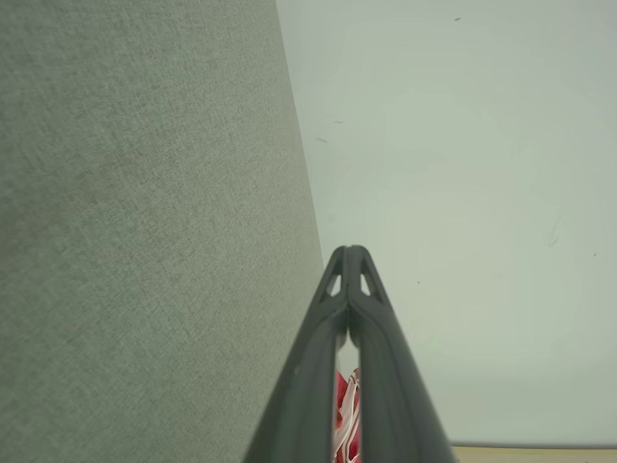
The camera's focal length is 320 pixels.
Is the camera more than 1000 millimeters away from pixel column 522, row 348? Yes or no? no
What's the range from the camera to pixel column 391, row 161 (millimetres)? 575 millimeters
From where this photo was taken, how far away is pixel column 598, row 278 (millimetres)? 540 millimeters
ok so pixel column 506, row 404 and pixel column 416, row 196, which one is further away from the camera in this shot pixel column 506, row 404
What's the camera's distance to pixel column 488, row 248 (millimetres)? 593 millimeters
